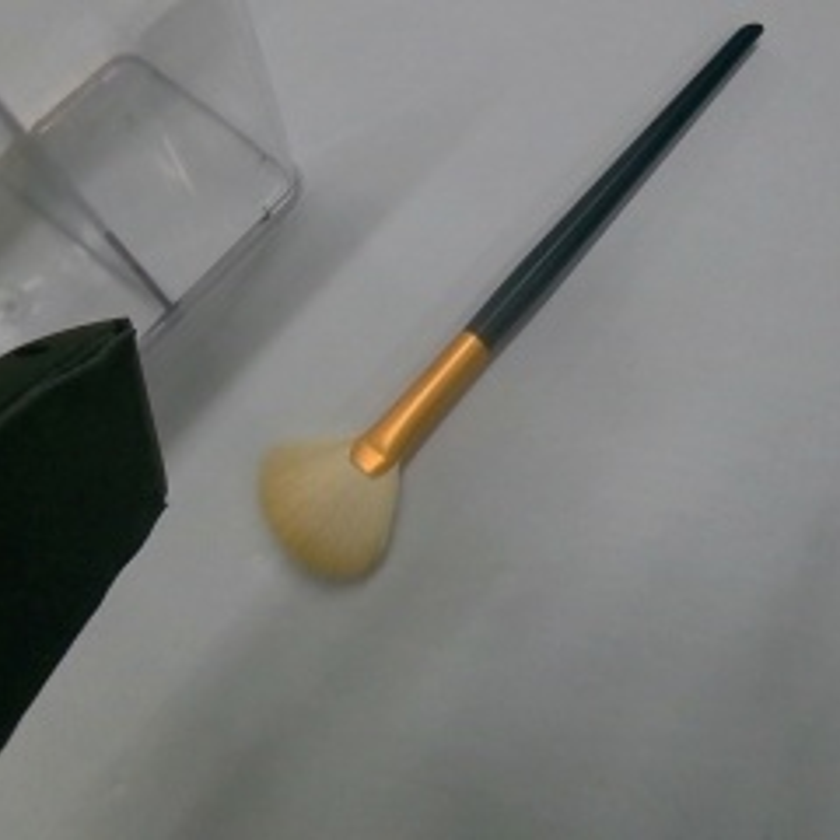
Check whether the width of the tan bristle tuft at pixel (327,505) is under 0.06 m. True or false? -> True.
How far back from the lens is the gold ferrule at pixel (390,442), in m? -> The camera is 0.151 m from the gold ferrule at pixel (390,442).
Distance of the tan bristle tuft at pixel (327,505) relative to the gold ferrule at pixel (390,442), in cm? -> Around 1.7 cm, point to point.
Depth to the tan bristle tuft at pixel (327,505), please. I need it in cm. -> 14.6 cm from the camera.
